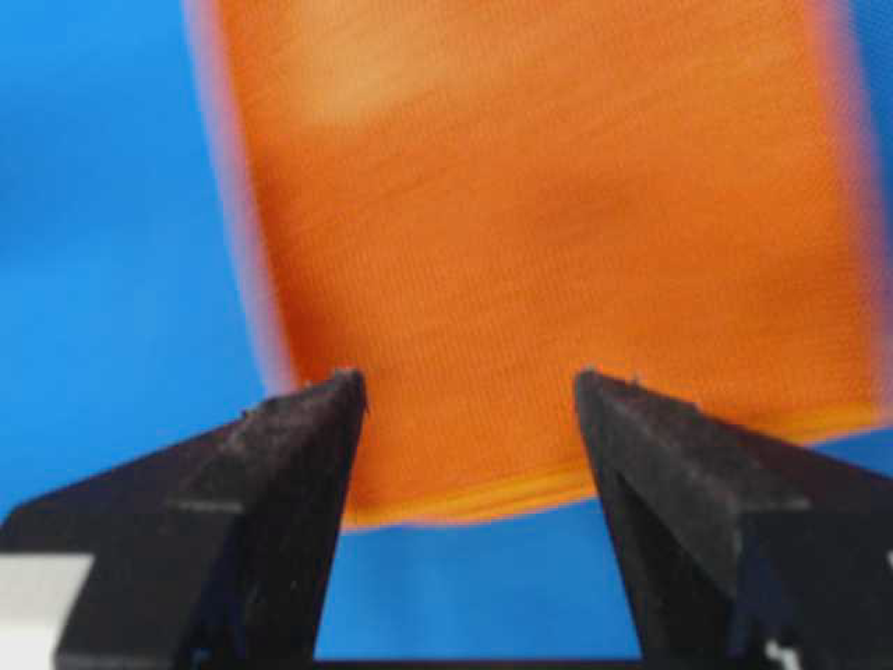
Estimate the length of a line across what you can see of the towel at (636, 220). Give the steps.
True size: about 14.9 cm
Edge pixels: (260, 271), (867, 190)
Size in pixels = sqrt((867 - 260)^2 + (271 - 190)^2) = 612 px
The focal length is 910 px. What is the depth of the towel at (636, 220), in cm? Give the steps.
Depth = focal length * true size / size in pixels = 910 * 14.9 / 612 = 22.2 cm
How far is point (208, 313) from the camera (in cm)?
24.7
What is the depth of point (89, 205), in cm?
25.8
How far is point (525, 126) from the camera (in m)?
0.221
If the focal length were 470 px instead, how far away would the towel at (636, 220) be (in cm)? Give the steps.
Depth = focal length * true size / size in pixels = 470 * 14.9 / 612 = 11.4 cm
